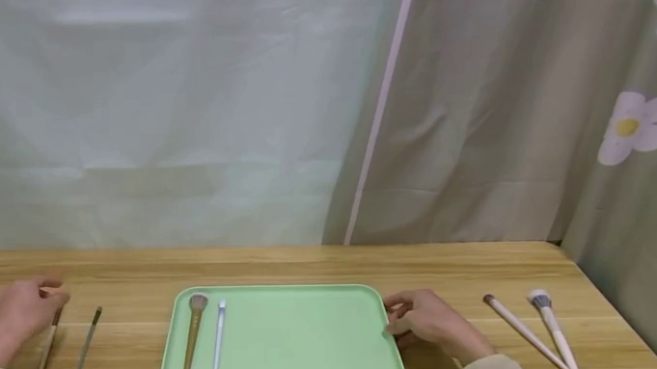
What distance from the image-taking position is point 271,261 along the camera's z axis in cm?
73.6

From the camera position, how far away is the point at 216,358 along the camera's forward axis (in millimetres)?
552

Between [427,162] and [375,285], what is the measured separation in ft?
0.727

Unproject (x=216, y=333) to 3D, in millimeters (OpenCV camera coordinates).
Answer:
(-152, 227, 588)

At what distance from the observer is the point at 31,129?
0.605 meters

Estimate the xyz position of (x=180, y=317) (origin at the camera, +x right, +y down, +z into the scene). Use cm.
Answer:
(-20.8, 20.9, 60.2)

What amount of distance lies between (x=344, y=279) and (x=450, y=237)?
24.9 cm

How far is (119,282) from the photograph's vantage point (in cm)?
66.7

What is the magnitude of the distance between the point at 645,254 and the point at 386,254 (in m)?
0.345

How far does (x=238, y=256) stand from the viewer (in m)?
0.743

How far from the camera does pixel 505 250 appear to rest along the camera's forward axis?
82.9 cm

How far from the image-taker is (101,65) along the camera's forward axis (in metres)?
0.589

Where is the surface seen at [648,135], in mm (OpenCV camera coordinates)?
(422, -67, 706)

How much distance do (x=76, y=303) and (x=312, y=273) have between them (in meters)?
0.368

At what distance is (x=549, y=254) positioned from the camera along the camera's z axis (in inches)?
32.84

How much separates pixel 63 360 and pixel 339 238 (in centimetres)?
47.8

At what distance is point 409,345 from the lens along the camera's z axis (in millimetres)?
607

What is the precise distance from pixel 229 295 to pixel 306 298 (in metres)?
0.116
